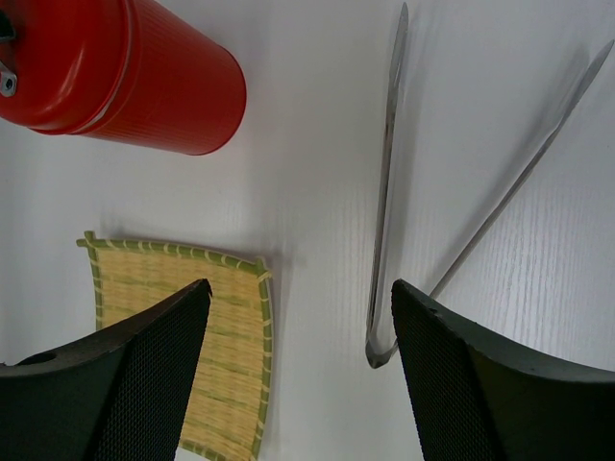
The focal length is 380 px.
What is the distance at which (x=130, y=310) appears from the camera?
397 millimetres

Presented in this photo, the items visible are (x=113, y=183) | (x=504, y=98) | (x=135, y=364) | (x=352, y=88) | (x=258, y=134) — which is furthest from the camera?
(x=113, y=183)

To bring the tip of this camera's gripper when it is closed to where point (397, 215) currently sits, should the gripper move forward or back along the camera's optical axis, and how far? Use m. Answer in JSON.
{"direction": "forward", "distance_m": 0.157}

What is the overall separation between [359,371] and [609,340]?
18.6 centimetres

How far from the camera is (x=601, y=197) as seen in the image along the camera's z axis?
26.0cm

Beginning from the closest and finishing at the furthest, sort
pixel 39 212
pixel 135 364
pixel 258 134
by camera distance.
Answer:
1. pixel 135 364
2. pixel 258 134
3. pixel 39 212

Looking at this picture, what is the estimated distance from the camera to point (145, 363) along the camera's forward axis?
0.292 feet

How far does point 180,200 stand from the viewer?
372mm

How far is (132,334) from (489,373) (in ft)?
0.256

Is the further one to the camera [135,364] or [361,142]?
[361,142]

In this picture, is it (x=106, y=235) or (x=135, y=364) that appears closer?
(x=135, y=364)

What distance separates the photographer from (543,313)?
27.7 centimetres

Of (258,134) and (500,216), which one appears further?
(258,134)

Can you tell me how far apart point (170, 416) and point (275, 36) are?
1.033 feet

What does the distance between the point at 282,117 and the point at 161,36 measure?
0.399 ft

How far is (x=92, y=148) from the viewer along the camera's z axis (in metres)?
0.404

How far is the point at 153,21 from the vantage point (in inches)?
8.91

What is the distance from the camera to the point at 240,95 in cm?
33.2

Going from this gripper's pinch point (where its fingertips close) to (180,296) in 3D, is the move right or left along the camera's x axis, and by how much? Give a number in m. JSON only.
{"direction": "left", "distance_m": 0.037}

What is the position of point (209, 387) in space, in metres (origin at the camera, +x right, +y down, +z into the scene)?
(-0.097, 0.153, 0.374)

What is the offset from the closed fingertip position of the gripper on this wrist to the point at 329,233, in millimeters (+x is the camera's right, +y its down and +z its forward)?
(22, -20, 177)

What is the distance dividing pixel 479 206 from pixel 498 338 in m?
0.220

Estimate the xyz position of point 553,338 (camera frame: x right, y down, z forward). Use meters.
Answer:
(0.183, 0.078, 0.276)

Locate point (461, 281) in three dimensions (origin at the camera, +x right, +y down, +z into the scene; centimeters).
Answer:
(12.1, 3.8, 29.4)

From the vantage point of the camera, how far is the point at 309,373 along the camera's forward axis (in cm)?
34.2

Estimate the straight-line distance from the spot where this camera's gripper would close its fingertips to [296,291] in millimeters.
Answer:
193

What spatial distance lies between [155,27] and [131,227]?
0.740ft
